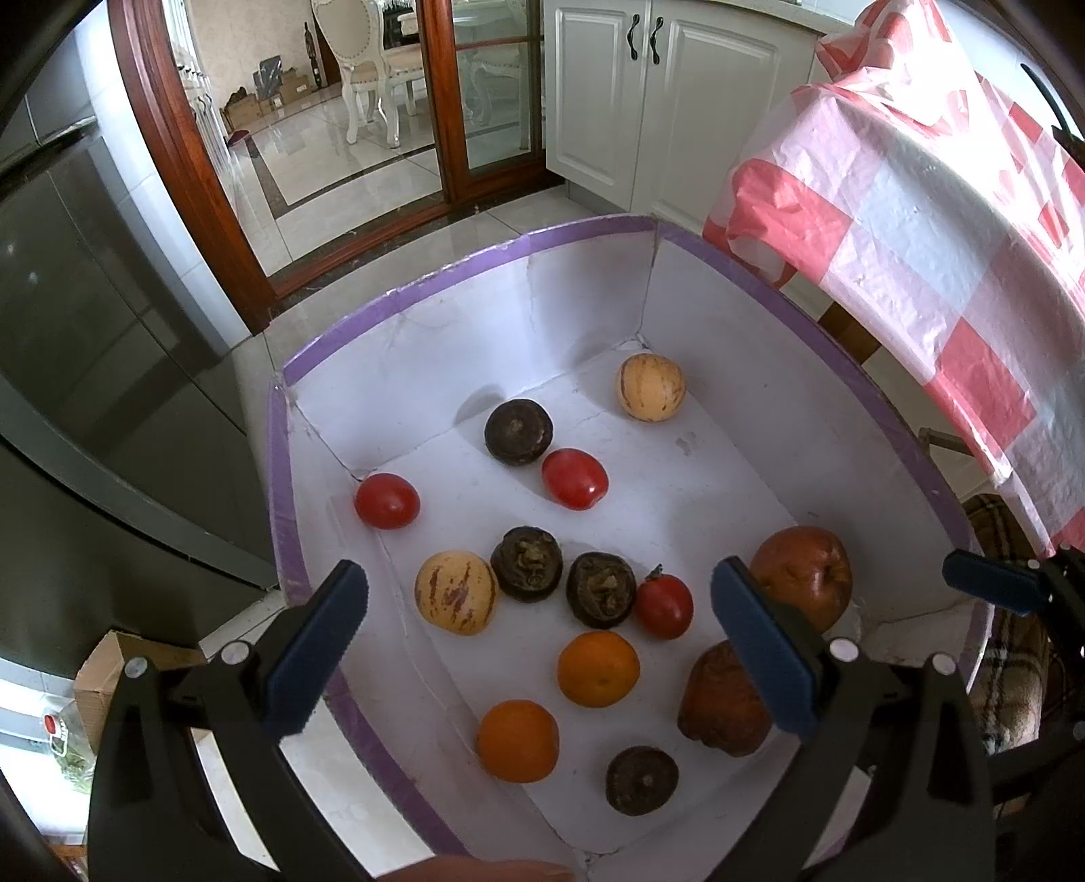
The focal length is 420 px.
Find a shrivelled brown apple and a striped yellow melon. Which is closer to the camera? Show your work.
Shrivelled brown apple: pixel (722, 702), depth: about 16.0 cm
Striped yellow melon: pixel (456, 592), depth: about 19.9 cm
Depths: 16.0 < 19.9
Closer to the camera: shrivelled brown apple
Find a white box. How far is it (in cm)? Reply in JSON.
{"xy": [434, 353], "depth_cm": 23.2}
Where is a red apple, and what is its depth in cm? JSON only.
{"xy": [803, 577], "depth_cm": 17.8}
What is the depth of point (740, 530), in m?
0.25
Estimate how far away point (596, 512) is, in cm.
25.6
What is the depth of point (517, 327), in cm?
25.3
